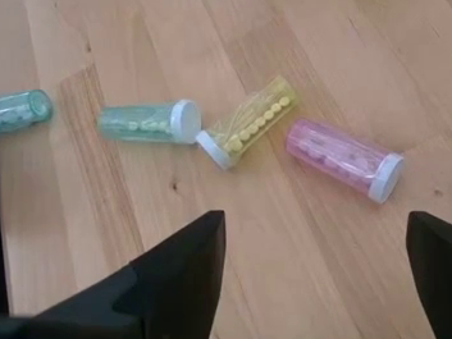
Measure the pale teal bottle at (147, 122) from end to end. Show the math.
Real size ≈ 6.7 cm
Endpoints: (97, 122), (200, 122)
Size in the image = 200 - 97 = 103 px
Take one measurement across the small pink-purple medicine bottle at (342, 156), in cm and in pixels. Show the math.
Real size ≈ 2.4 cm
Endpoints: (333, 175), (352, 137)
Size in the image = √((352 - 333)² + (175 - 137)²) = 42 px
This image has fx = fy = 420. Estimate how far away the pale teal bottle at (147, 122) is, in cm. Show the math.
Depth = focal length · real size / size in the image = 420 · 6.7 / 103 = 27.3 cm
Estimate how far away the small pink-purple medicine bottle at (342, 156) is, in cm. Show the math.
Depth = focal length · real size / size in the image = 420 · 2.4 / 42 = 24.0 cm
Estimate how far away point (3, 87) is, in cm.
32.8
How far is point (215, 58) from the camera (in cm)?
28.9
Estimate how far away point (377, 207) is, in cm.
22.6
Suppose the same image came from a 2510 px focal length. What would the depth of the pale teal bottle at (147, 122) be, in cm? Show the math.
Depth = focal length · real size / size in the image = 2510 · 6.7 / 103 = 163.3 cm
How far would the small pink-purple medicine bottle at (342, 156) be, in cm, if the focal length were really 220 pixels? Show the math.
Depth = focal length · real size / size in the image = 220 · 2.4 / 42 = 12.6 cm
